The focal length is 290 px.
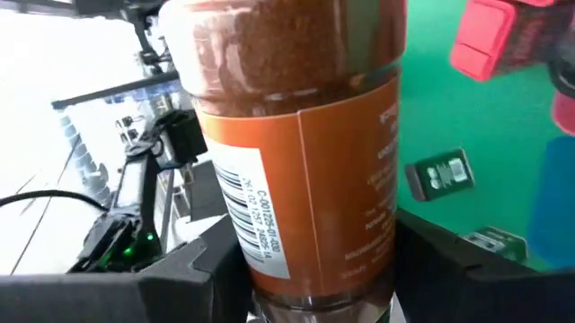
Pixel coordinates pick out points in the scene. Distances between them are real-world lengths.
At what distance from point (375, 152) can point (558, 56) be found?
20.6 centimetres

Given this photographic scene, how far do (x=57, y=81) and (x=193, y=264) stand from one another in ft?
12.24

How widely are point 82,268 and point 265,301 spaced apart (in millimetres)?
254

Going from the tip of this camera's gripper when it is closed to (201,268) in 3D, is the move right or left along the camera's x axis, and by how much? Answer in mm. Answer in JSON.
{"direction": "left", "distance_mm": 29}

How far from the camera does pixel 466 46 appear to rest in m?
0.27

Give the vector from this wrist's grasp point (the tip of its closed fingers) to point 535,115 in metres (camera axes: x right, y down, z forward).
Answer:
(0.253, -0.070, 0.201)

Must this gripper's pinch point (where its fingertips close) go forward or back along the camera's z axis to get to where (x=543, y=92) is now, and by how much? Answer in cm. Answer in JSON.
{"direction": "forward", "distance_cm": 18.8}

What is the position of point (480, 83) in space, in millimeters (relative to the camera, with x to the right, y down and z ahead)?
(238, -100, 362)

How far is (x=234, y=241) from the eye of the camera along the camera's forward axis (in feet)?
0.26

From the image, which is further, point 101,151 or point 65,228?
point 101,151

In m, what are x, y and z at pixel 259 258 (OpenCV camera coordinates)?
(-0.008, 0.024, 0.073)

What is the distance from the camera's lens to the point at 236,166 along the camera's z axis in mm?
62

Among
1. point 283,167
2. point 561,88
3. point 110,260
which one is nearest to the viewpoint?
point 283,167

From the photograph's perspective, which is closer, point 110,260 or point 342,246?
point 342,246

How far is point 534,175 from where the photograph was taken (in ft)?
1.07

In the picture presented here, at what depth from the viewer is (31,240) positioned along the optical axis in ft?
8.46

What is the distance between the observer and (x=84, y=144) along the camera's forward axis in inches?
130.82

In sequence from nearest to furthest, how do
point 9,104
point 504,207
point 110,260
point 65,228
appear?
point 110,260, point 504,207, point 9,104, point 65,228

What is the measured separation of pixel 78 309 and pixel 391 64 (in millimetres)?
63

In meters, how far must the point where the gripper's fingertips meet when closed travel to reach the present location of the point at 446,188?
0.36

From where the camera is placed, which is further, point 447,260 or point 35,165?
point 35,165

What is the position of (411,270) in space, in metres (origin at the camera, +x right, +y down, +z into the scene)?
(0.034, 0.030, 0.081)

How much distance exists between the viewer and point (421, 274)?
0.07 metres

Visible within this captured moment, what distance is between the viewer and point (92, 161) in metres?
3.40

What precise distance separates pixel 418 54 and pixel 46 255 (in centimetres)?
347.1

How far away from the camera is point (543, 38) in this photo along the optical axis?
25.6 cm

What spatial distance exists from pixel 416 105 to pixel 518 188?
20.1 cm
